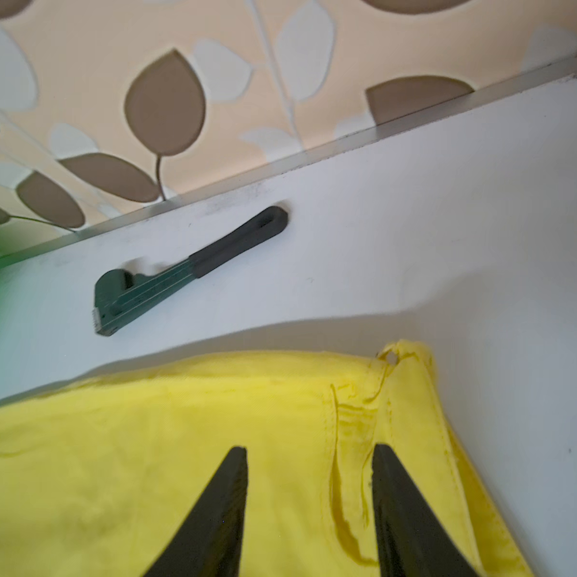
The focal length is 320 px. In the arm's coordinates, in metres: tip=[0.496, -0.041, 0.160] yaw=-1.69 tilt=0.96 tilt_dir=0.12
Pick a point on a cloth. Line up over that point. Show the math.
Cloth: at (58, 483)
Where the gripper would land: (372, 455)
Offset right in the image ≈ -0.289 m
Offset up in the image ≈ -0.023 m
Image right, in the arm's axes = (cos(yaw), sin(yaw)) = (cos(-1.69), sin(-1.69)) = (-0.119, -0.993)
Image up, in the arm's axes = (-sin(yaw), cos(yaw)) = (0.993, -0.119)
Move = offset right × image right + offset up × image up = -0.289 × (-0.119, -0.993) + (-0.023) × (0.993, -0.119) = (0.012, 0.290) m
New position = tip + move = (0.496, -0.041) + (0.012, 0.290) = (0.508, 0.249) m
Length of the move = √(0.012² + 0.290²) = 0.290 m
Lined up to begin with (within 0.02 m)? 0.290 ≥ 0.02, so no
